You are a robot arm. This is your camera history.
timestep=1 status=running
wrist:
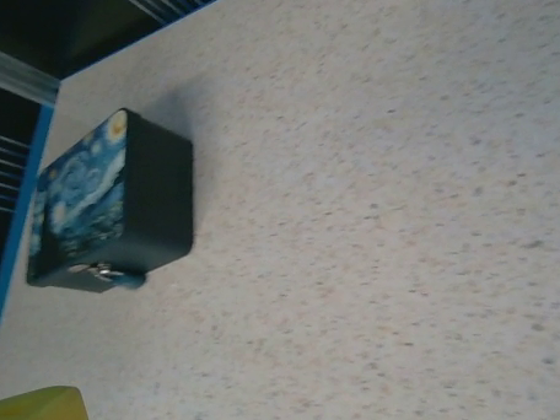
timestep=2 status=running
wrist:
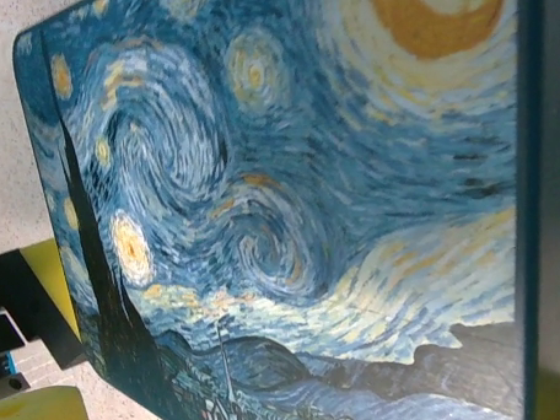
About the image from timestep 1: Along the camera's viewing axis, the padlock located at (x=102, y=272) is 446 millimeters out.
